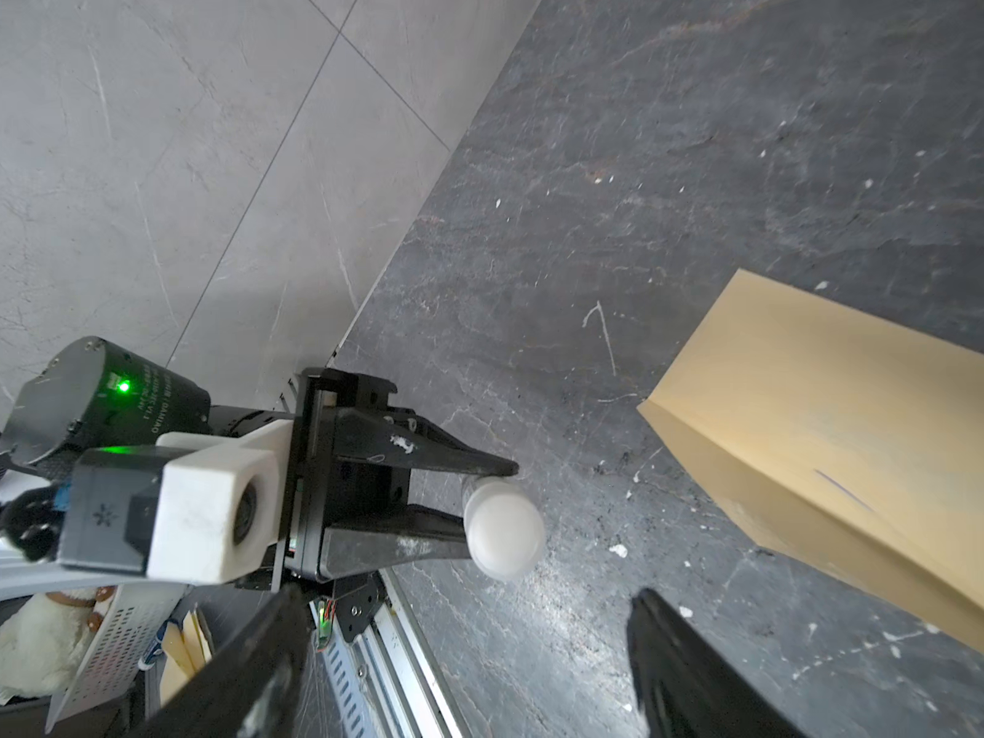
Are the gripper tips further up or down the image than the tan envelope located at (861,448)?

Down.

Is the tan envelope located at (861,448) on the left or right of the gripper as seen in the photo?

Right.

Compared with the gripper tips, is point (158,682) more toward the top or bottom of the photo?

Bottom.

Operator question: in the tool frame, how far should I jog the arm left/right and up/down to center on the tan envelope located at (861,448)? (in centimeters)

23 cm to the right, 6 cm down.

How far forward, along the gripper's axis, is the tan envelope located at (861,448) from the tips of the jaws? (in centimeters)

13 cm.

